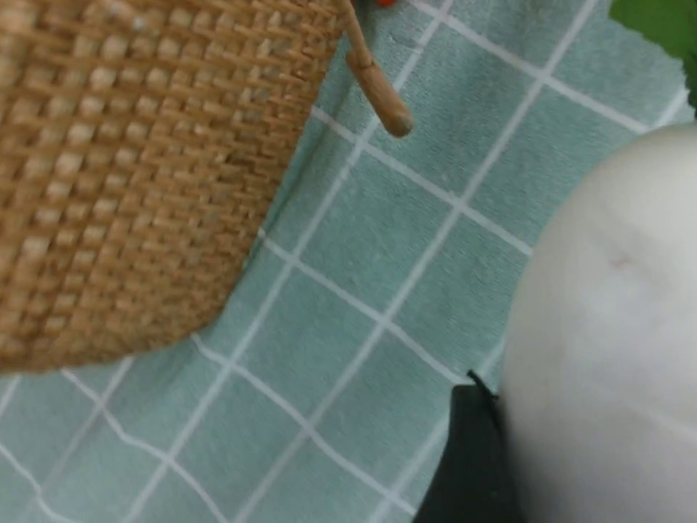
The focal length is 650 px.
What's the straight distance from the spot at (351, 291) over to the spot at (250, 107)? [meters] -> Just about 0.07 meters.
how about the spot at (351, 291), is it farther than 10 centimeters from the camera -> Yes.
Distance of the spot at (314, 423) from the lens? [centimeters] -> The depth is 23 centimeters.
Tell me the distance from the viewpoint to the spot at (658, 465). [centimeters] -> Estimated at 8 centimeters.
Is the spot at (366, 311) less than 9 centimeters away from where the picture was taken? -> No.
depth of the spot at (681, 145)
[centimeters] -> Approximately 9 centimeters.
